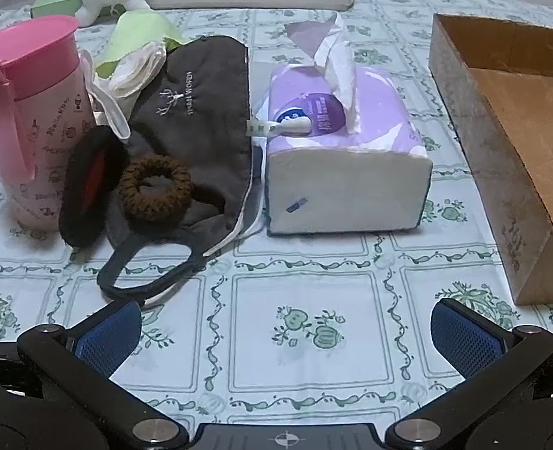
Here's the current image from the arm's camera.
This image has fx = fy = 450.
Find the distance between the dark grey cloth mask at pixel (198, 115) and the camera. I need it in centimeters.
Depth: 30.2 cm.
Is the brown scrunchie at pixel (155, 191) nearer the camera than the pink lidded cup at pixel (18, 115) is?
No.
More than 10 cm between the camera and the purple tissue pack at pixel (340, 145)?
Yes.
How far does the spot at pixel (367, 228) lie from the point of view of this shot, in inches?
I'd estimate 11.3 in.
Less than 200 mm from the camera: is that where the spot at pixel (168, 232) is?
No.
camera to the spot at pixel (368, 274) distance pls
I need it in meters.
I'd estimate 0.268 m.
